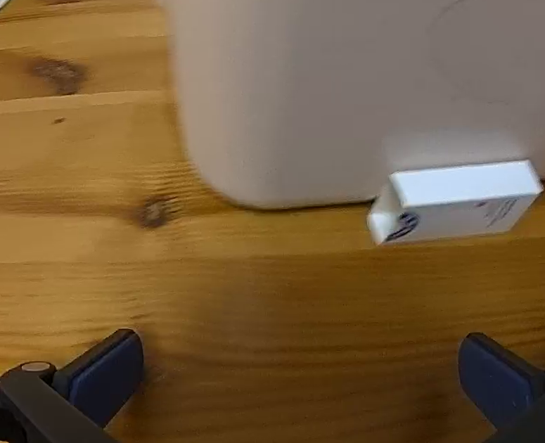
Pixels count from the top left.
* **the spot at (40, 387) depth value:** 8.9 centimetres
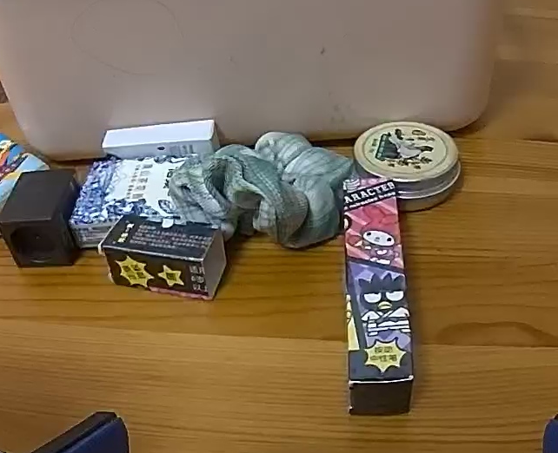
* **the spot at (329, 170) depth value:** 31.1 centimetres
